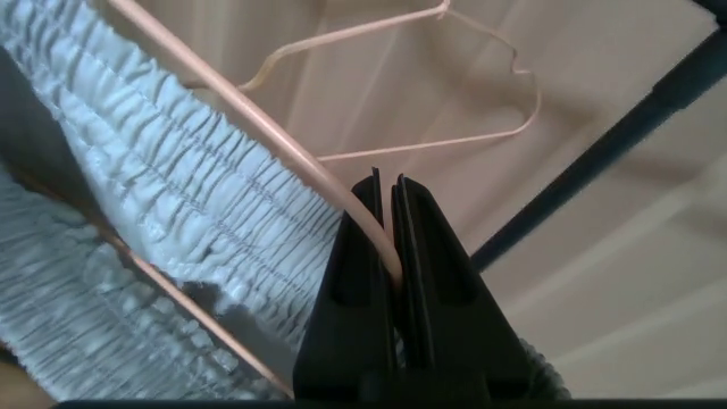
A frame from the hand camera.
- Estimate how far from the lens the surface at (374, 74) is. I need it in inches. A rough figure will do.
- It's roughly 18 inches from the lens.
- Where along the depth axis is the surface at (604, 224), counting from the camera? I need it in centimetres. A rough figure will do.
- Maybe 58 centimetres.
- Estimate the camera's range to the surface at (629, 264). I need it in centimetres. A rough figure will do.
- Somewhere near 61 centimetres.
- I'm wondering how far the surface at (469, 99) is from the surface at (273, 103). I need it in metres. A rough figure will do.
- I get 0.27 metres.
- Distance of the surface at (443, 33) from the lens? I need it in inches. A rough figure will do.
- It's about 16 inches away.
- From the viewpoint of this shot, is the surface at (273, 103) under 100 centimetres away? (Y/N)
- Y
